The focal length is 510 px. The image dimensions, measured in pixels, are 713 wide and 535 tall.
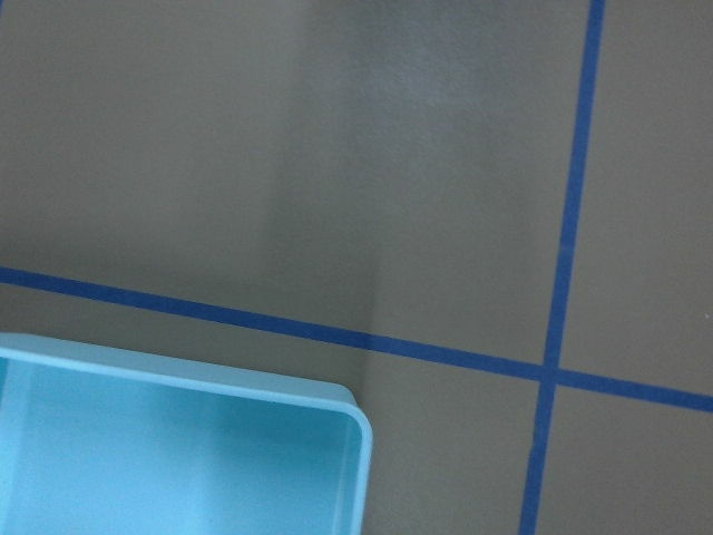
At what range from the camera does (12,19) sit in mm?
353

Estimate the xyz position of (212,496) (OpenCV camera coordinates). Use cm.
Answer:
(-9.1, 14.5, 32.3)

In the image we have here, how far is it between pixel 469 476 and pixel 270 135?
0.842 feet

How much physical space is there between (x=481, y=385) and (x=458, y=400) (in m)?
0.018

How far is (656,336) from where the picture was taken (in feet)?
1.079

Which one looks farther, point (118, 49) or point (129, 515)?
point (118, 49)

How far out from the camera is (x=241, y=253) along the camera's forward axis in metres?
0.339

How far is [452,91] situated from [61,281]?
28.9 cm

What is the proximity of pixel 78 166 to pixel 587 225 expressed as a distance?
0.340m

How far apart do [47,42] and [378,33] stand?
0.745 feet

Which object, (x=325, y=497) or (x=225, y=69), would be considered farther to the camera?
(x=225, y=69)

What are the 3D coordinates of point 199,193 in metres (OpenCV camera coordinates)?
(-0.105, -0.048, 0.343)

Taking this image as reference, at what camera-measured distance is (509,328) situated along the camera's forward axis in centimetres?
33.1

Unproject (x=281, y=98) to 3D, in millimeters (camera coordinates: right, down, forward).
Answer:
(-51, -113, 346)

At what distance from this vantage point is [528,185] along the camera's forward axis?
1.109 ft

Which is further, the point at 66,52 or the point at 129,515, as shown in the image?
the point at 66,52

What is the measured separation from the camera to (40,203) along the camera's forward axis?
34.4 centimetres

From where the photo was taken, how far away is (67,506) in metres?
0.325

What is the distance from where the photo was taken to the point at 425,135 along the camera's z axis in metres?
0.342

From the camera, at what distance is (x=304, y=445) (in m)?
0.324

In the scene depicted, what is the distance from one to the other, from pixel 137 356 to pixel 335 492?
149mm
